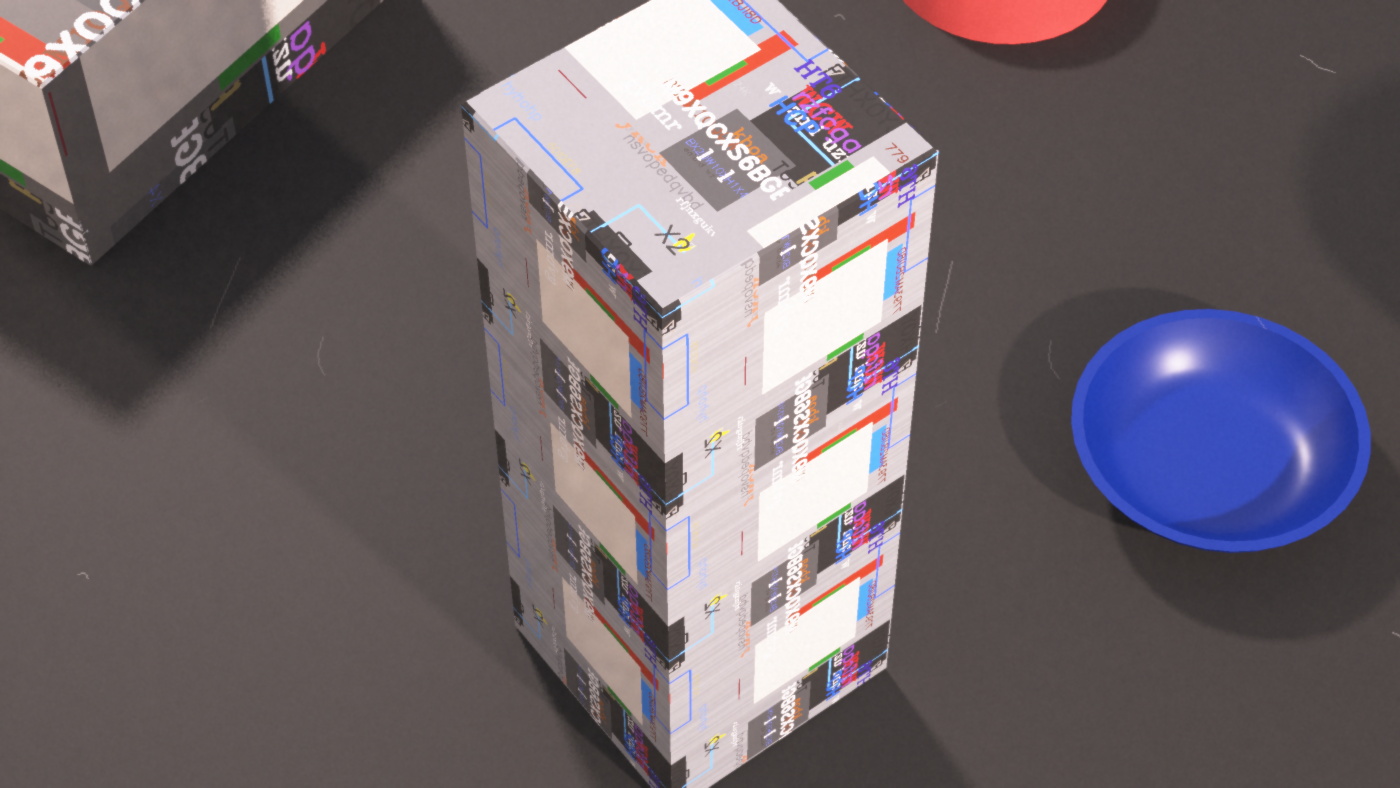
- depth of the box at [700, 370]: 0.543 metres
- depth reading for the bowl at [1221, 430]: 0.739 metres
- real distance the spot at [27, 74] to the bowl at [1221, 430]: 0.323 metres
- the spot at [593, 549] depth: 0.624 metres
- the spot at [647, 374] depth estimate: 0.542 metres
- line length the spot at [506, 526] to the box at [700, 370]: 0.141 metres
- viewer distance to the spot at [27, 74]: 0.721 metres
- distance camera to the spot at [506, 526]: 0.671 metres
